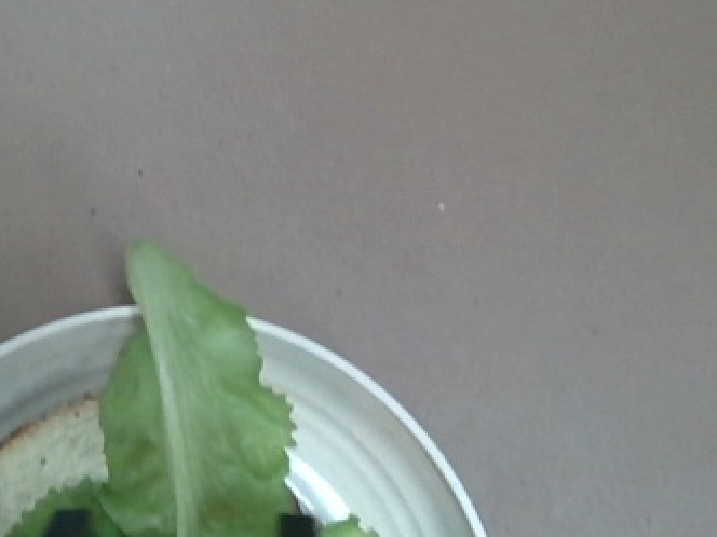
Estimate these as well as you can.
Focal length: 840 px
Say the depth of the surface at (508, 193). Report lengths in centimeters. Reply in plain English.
From where the picture was taken, the surface at (508, 193) is about 29.9 cm away.

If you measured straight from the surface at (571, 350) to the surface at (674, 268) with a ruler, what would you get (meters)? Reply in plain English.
From the surface at (571, 350) to the surface at (674, 268) it is 0.047 m.

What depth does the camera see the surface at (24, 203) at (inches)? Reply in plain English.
The distance from the camera to the surface at (24, 203) is 10.8 in.

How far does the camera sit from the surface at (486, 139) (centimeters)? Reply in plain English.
The surface at (486, 139) lies at roughly 30.3 cm from the camera.

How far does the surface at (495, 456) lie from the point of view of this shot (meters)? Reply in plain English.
Seen from the camera, the surface at (495, 456) lies at a depth of 0.276 m.

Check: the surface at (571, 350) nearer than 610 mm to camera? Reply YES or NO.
YES

